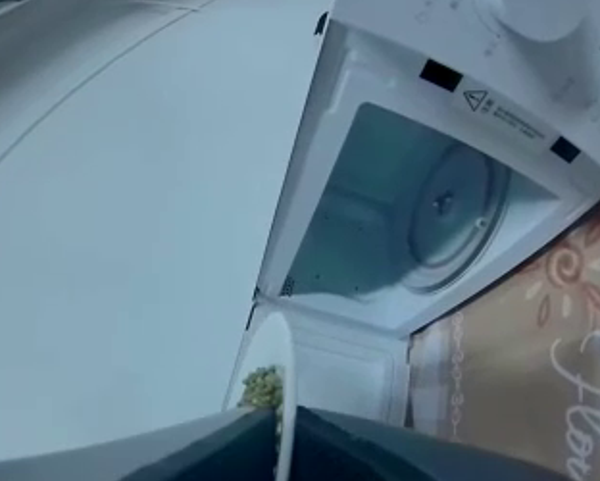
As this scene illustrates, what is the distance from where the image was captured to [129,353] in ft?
1.888

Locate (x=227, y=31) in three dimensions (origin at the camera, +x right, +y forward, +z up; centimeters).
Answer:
(-47.3, 176.6, 145.2)

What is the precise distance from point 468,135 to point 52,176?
3.728ft

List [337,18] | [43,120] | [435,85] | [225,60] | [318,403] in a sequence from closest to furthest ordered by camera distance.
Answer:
[337,18] → [435,85] → [318,403] → [43,120] → [225,60]

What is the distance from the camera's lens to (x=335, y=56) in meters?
0.153

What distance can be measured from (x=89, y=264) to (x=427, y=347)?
31.55 inches

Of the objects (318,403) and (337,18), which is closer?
(337,18)

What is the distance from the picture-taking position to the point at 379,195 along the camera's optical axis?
535mm

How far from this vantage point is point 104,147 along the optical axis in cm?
91.5

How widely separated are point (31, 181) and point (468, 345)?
4.049 feet

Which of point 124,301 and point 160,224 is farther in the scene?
point 160,224

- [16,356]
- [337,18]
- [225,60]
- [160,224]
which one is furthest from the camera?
[225,60]

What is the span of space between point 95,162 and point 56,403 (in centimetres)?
76.9

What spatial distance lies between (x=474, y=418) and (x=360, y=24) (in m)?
0.341

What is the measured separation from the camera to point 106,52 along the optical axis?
133.5 cm

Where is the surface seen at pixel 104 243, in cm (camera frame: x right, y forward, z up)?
(-54.0, 71.1, 0.0)

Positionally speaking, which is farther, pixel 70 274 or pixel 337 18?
pixel 70 274

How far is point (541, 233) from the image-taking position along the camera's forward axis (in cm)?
21.1

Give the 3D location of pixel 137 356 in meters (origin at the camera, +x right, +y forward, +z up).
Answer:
(-0.372, 0.576, -0.263)

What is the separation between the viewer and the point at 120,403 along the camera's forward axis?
0.509 m

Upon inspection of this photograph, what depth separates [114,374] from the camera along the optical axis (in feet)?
1.771

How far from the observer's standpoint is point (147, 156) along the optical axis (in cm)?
93.0

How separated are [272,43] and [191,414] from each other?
2092 millimetres
